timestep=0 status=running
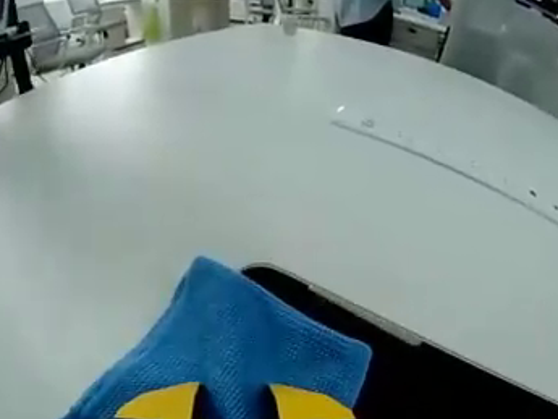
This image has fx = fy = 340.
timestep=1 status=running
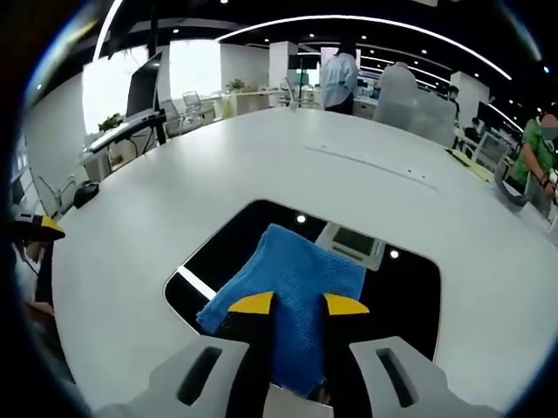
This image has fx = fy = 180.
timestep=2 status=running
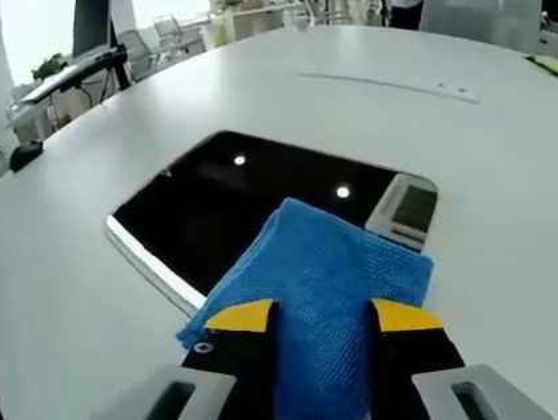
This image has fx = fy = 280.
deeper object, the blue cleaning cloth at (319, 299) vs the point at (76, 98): the point at (76, 98)
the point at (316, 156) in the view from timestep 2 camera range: 24.0 centimeters
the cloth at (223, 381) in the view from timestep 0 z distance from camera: 11.0 centimeters
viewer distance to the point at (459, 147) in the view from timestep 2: 22.7 centimeters
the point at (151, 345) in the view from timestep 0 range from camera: 12.2 centimeters
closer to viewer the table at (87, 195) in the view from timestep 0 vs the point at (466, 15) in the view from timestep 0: the table at (87, 195) in the view from timestep 0
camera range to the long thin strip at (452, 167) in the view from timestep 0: 32.0 centimeters
